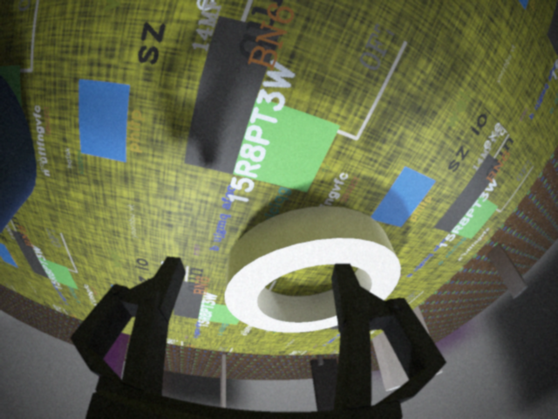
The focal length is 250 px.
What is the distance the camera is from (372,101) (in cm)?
9.5

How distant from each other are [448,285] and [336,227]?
256.7 centimetres

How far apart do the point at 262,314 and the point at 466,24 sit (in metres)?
0.209

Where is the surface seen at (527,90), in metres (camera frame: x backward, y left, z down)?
(-0.084, -0.155, -0.074)

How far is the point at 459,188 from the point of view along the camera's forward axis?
13.1 centimetres

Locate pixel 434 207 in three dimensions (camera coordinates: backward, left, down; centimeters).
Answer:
(-14.0, -10.3, -0.1)

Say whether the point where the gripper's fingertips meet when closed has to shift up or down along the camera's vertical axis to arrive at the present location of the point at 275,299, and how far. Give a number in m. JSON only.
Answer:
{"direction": "down", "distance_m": 0.045}

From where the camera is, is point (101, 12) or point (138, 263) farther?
point (138, 263)

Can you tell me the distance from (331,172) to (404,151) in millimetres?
41

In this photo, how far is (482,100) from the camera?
0.092 metres

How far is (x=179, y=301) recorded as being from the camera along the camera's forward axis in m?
0.189

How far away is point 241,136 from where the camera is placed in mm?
102

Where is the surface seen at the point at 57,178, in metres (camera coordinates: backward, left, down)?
(-0.102, 0.129, -0.018)

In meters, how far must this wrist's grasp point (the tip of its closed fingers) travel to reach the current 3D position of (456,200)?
0.140

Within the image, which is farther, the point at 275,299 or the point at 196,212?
the point at 275,299

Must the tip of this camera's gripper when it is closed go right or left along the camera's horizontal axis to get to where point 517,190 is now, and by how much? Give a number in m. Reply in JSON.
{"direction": "right", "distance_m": 0.211}

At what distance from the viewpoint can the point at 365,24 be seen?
0.073 meters

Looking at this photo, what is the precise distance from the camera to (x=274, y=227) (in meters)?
0.127

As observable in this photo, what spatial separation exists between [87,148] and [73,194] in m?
0.037

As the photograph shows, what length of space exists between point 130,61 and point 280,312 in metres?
0.181

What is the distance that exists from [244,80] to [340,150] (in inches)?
2.11

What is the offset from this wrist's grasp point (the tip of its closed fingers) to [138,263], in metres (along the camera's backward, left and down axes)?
(-0.056, 0.091, 0.014)

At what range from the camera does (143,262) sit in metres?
0.152

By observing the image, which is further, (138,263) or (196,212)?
(138,263)

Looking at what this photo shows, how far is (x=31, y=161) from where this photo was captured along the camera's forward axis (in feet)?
0.288
